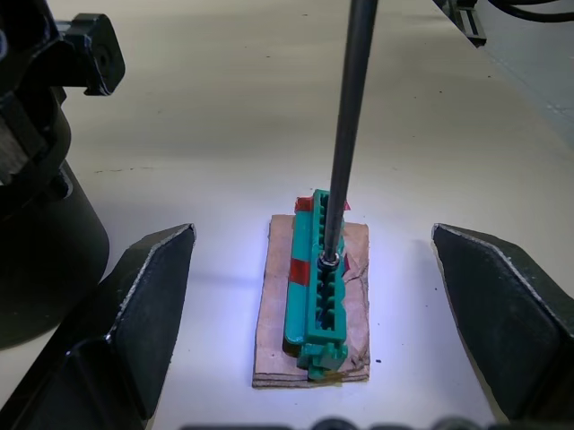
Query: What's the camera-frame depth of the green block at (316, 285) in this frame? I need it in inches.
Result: 3 inches
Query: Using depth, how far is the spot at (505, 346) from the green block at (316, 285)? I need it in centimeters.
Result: 4 centimeters
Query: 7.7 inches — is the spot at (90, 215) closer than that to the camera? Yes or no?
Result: yes
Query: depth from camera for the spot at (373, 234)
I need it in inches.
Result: 4 inches
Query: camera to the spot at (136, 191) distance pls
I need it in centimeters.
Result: 12 centimeters
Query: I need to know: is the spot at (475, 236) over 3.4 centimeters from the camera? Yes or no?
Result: yes
